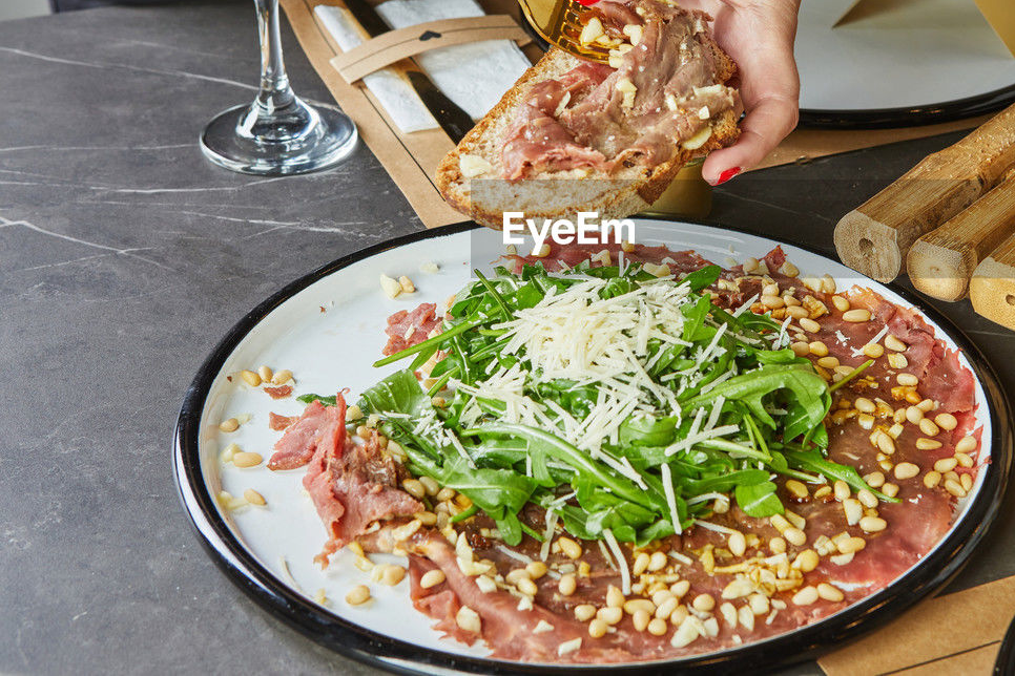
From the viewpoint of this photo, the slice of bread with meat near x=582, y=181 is 65 centimeters away.
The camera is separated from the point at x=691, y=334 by 62 centimeters.
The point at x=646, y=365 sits 61 centimeters from the camera.
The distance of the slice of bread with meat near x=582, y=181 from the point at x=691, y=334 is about 8 centimeters.
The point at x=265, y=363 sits 65 centimeters from the camera.
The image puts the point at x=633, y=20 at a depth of 69 centimeters.
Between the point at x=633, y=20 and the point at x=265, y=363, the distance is 19 centimeters.
